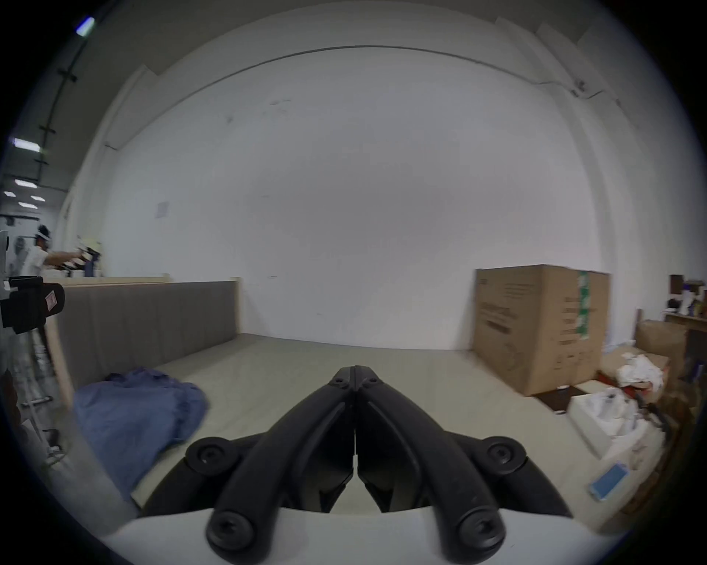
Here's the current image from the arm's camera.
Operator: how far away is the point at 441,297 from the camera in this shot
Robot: 1.131 meters.
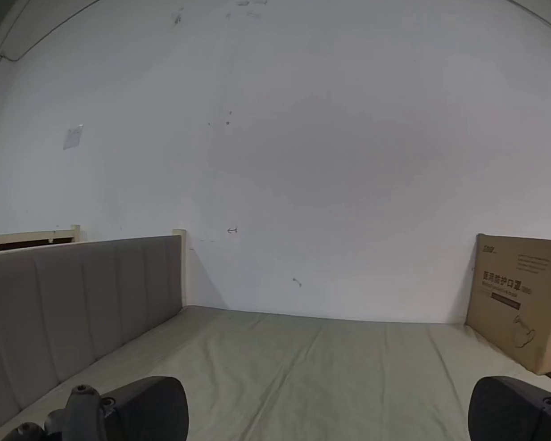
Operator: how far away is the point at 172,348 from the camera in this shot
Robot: 0.742 meters.
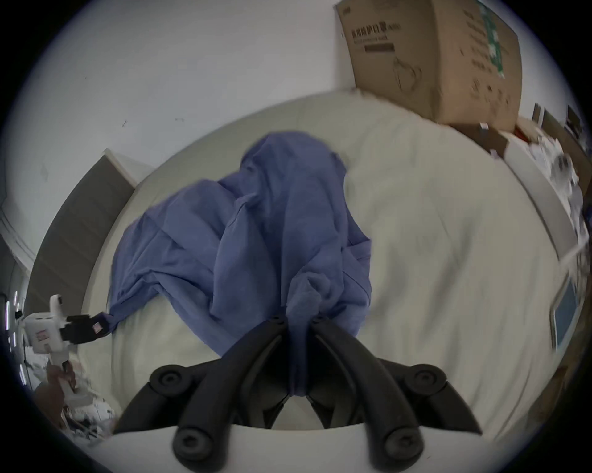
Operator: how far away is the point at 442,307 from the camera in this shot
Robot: 0.103 meters.
